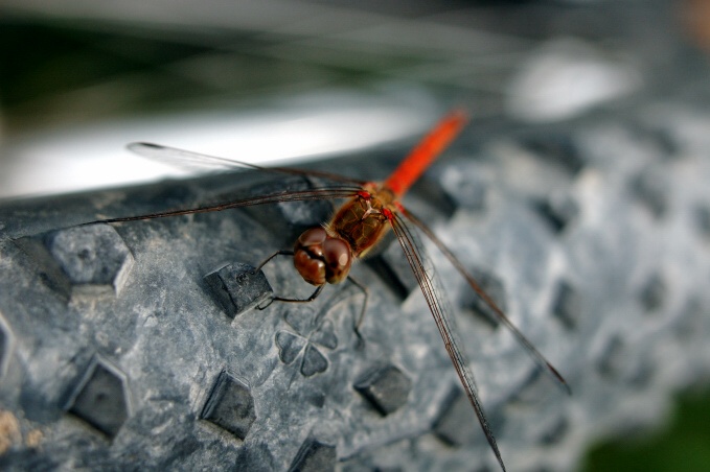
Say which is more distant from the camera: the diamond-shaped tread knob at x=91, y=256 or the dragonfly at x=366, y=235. That's the dragonfly.
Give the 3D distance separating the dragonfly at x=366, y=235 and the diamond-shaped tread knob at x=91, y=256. That's roughly 3.2 centimeters.
